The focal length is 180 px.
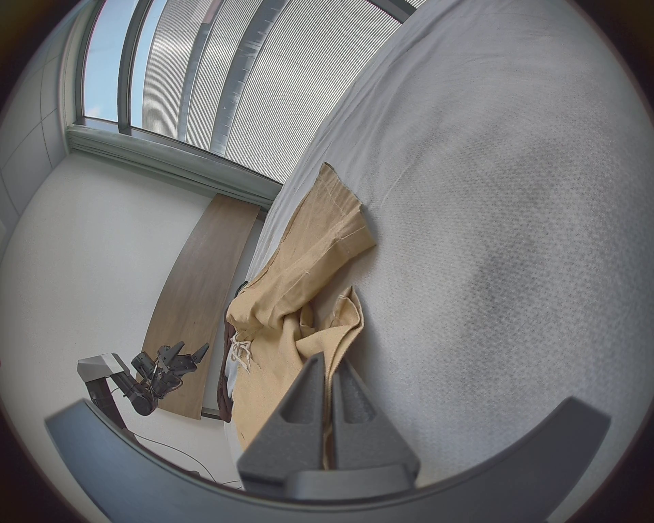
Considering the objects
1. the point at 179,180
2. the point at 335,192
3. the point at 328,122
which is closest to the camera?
the point at 335,192

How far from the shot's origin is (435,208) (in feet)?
0.253

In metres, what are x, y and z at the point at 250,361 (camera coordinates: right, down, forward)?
(-0.153, 0.201, 0.310)

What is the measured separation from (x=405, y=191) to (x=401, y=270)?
5.2 cm

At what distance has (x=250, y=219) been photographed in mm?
1307

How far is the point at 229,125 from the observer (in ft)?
3.047

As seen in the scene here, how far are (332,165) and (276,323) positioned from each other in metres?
0.254

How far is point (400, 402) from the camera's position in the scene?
5.9cm

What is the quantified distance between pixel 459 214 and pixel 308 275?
4.09 inches

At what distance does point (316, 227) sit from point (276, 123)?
45.48 inches

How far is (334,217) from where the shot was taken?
183 millimetres

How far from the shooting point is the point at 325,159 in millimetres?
330

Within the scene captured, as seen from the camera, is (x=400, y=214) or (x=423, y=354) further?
(x=400, y=214)

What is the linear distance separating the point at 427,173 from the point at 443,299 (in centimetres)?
7.3

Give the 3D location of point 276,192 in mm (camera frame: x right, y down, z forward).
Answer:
(-386, -537, 1285)

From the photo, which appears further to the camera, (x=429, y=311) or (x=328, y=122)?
(x=328, y=122)

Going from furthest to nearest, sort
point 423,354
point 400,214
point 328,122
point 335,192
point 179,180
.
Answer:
point 179,180 → point 328,122 → point 335,192 → point 400,214 → point 423,354

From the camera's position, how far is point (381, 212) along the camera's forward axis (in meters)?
0.117

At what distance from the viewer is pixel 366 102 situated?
0.245 metres

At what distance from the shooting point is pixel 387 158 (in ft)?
0.428

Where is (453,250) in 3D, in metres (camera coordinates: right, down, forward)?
(0.053, -0.005, 0.063)

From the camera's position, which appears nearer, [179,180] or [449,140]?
[449,140]

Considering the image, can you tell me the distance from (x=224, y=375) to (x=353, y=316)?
1.837 feet
